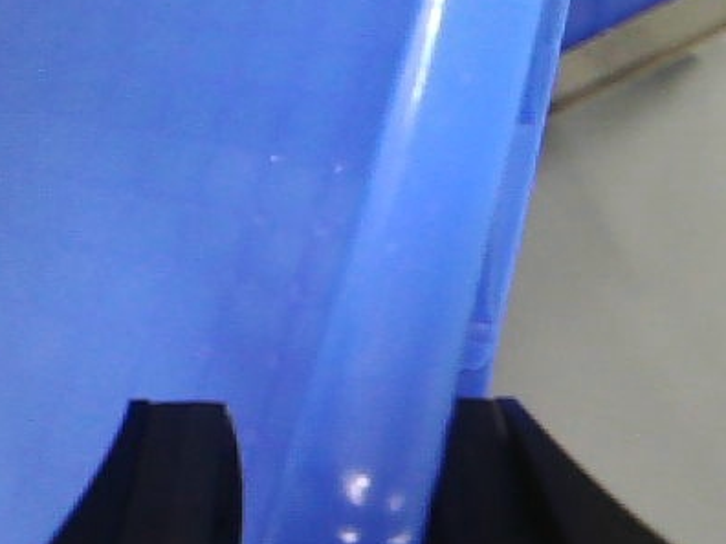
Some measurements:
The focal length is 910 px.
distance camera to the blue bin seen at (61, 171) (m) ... 0.284
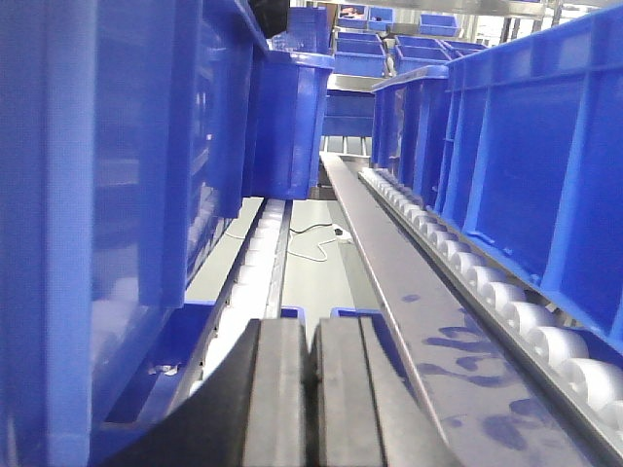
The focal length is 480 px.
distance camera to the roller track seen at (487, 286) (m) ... 0.364
